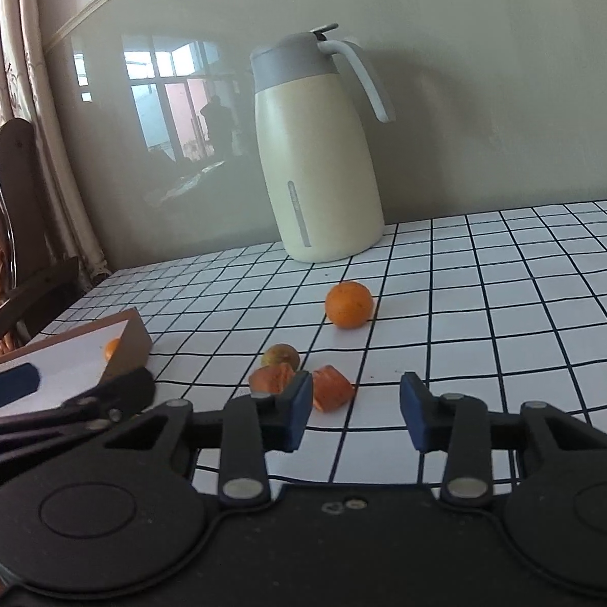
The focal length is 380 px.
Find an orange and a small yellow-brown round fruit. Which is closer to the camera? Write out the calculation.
Orange: at (350, 303), depth: about 29.9 cm
Small yellow-brown round fruit: at (279, 354), depth: about 25.9 cm
Compare the depths: 25.9 < 29.9
Answer: small yellow-brown round fruit
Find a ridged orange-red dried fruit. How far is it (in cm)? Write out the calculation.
Pixel: (333, 391)
Edge pixels: (321, 367), (339, 408)
Span in the image = sqrt((339 - 321)^2 + (408 - 367)^2) = 45 px
Actual span: about 2.7 cm
Depth = focal length * actual span / span in the image = 380 * 2.7 / 45 = 22.8 cm
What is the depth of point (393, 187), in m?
0.53
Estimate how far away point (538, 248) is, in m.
0.36
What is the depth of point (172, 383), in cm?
29.1
